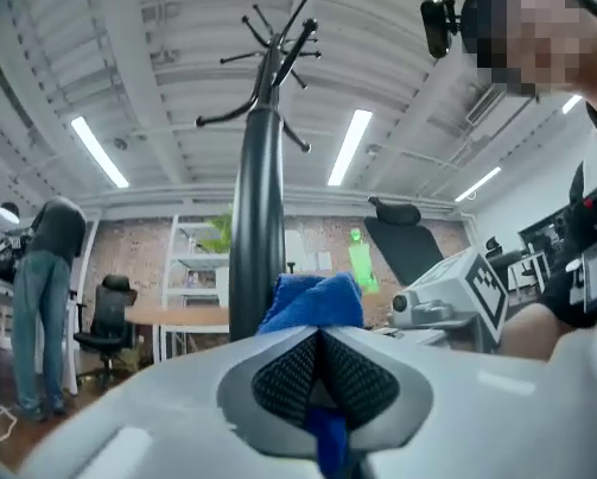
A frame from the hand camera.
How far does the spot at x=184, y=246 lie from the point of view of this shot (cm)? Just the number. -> 266.7
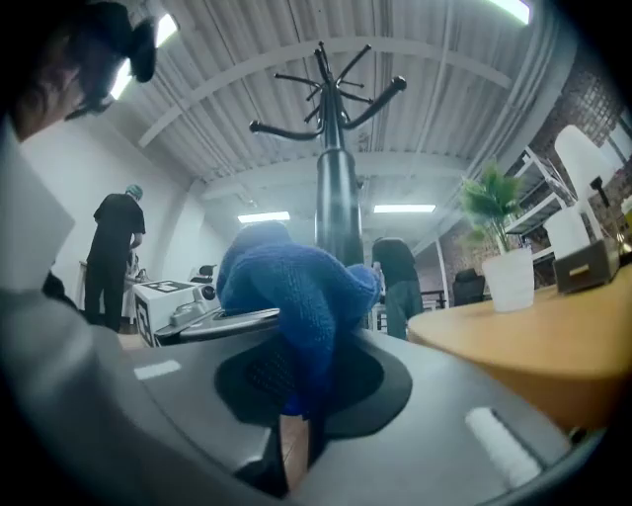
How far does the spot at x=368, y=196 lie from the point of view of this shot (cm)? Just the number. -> 308.1
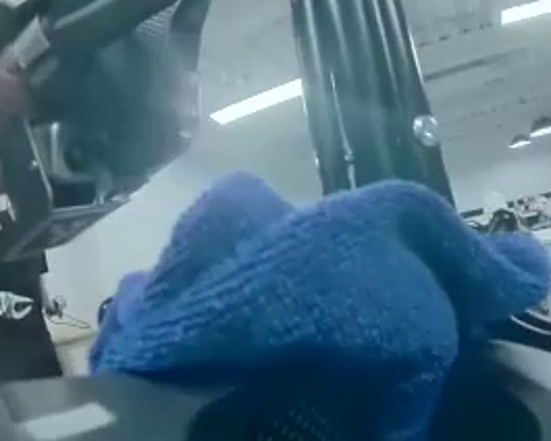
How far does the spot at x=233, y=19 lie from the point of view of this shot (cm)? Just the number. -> 215.4
